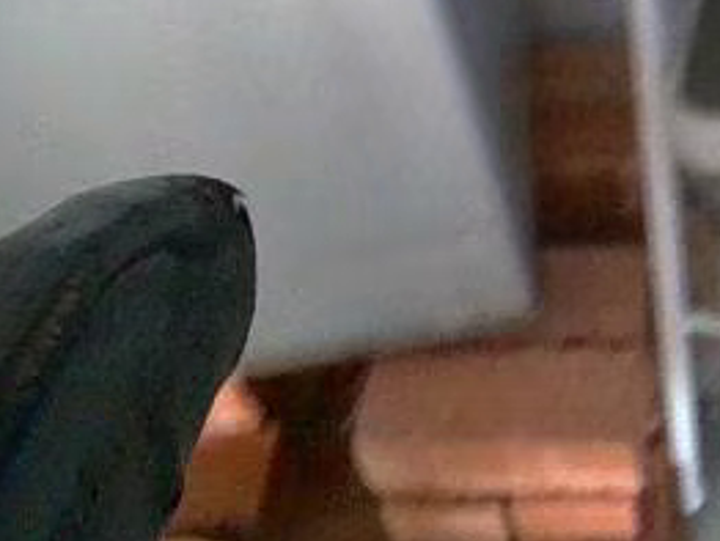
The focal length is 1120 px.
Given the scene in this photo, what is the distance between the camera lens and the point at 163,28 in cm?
63.9

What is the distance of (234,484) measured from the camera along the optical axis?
95.4 cm

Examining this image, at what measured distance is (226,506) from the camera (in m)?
0.947

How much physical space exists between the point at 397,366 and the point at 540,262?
0.425 feet

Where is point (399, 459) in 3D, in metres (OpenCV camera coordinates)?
(0.031, 0.135, 0.825)

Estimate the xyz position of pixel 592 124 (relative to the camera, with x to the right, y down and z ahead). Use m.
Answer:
(0.189, -0.119, 0.884)

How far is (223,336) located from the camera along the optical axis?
9.9cm

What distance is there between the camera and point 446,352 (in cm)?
80.7

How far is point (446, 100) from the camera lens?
67.9cm

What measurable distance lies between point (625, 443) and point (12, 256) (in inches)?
29.03

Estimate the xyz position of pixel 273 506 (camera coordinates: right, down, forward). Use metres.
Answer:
(-0.068, 0.191, 0.951)

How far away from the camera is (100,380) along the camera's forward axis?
76mm

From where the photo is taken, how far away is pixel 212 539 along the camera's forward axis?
95.2cm

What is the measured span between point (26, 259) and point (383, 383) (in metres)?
0.736

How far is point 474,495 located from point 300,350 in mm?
167

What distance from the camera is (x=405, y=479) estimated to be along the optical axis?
2.745 feet
